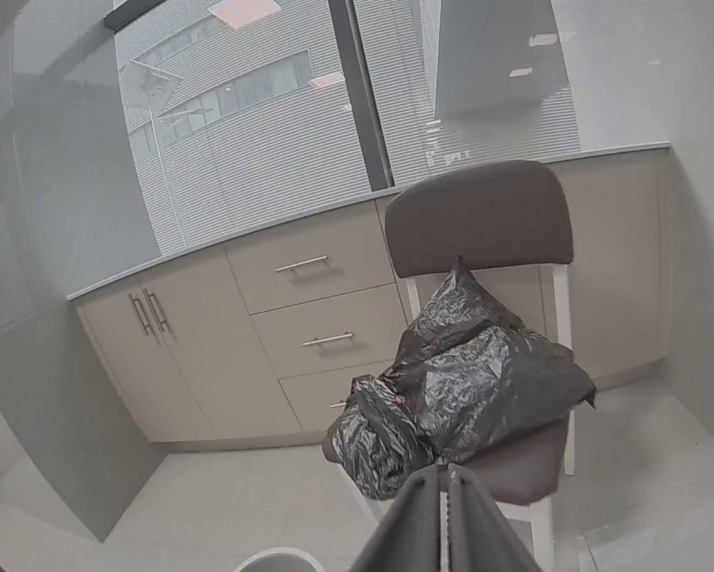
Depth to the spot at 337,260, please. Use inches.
35.1 in
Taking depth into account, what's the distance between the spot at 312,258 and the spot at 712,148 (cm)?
101.8 cm
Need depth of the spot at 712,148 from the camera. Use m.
0.442 m
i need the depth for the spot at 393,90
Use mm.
1171 mm
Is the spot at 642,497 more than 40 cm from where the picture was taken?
Yes
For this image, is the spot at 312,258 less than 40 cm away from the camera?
No
